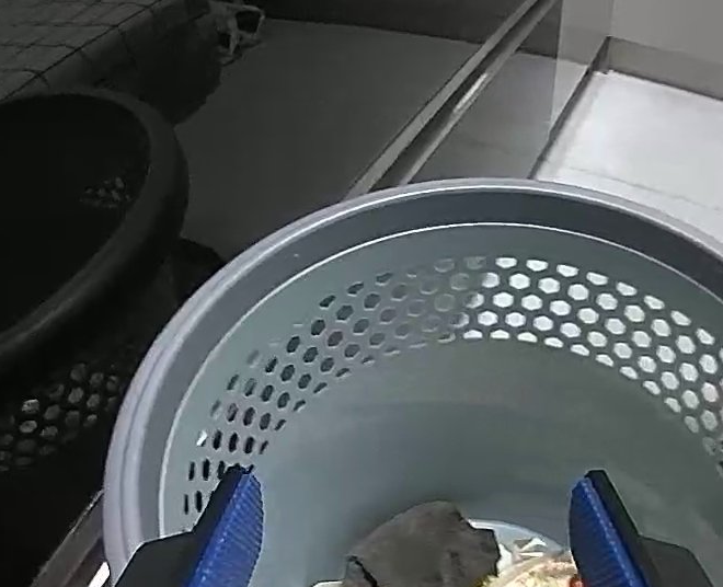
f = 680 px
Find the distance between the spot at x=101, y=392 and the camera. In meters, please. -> 0.274
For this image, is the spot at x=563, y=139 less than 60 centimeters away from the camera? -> no
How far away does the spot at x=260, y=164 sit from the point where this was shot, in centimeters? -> 33.0
